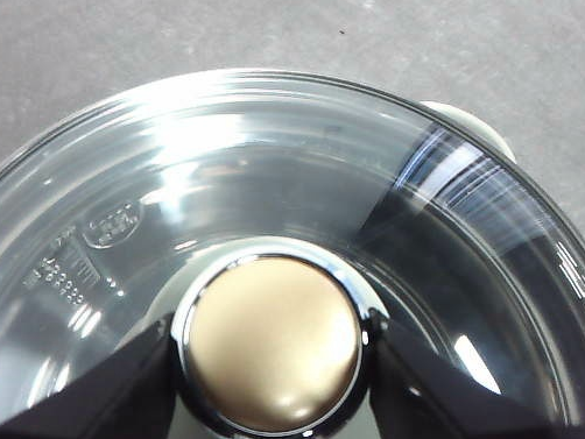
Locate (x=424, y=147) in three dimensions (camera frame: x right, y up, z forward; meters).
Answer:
(0.045, 0.025, 0.184)

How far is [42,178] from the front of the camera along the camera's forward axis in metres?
0.171

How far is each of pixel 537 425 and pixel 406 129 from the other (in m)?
0.122

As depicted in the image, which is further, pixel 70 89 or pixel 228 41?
pixel 228 41

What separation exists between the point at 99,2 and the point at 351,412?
413mm

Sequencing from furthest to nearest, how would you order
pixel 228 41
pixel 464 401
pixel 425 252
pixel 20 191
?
pixel 228 41 > pixel 425 252 > pixel 20 191 > pixel 464 401

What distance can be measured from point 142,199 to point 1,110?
0.811 feet

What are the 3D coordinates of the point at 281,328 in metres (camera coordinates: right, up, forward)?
(-0.002, -0.023, 0.110)

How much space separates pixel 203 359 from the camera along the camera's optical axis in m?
0.108

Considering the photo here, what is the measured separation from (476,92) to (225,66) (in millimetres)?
192

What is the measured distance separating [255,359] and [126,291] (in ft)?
0.326

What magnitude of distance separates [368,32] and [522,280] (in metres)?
0.306

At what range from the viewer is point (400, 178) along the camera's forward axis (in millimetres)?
188

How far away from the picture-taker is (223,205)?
0.194 meters

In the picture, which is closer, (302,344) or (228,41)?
(302,344)

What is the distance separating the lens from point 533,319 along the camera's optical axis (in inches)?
6.85

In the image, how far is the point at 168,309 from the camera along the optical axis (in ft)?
0.431

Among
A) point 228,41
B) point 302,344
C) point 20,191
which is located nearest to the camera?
point 302,344

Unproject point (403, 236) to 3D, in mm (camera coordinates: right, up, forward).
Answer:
(40, -6, 190)

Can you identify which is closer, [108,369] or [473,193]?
[108,369]

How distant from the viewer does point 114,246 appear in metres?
0.187

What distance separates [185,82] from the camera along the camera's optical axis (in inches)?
7.09

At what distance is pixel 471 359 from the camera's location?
7.20 inches
